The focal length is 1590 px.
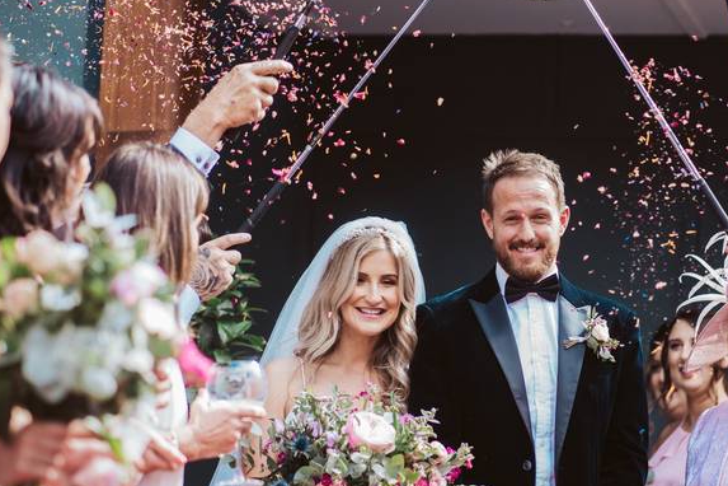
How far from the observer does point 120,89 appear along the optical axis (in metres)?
6.63

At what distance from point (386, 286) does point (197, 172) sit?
133 centimetres

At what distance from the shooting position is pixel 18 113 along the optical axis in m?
3.33

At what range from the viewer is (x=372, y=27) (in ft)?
29.1

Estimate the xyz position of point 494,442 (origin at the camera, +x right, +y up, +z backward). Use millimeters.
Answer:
(406, -616, -4946)

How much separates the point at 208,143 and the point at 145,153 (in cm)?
57

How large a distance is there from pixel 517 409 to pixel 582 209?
4329 mm

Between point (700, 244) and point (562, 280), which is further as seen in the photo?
point (700, 244)

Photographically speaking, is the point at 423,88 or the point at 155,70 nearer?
the point at 155,70

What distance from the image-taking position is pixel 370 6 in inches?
331

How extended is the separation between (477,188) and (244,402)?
19.2 feet

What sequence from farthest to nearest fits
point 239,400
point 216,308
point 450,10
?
1. point 450,10
2. point 216,308
3. point 239,400

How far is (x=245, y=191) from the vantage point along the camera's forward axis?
799cm

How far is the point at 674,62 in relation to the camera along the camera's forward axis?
9071mm

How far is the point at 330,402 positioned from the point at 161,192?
1.12m

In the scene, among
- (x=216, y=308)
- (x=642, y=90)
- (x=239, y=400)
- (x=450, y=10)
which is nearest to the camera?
(x=239, y=400)

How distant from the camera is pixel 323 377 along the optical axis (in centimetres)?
518

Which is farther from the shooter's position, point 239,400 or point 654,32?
point 654,32

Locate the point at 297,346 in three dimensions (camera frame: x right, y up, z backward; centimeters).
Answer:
(-22, -34, -531)

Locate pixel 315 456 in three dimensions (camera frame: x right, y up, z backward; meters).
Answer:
(-0.14, -0.61, -4.60)

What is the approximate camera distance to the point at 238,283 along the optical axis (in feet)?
18.3

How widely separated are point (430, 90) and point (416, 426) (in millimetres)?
4905

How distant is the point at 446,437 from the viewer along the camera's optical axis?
5.04 metres
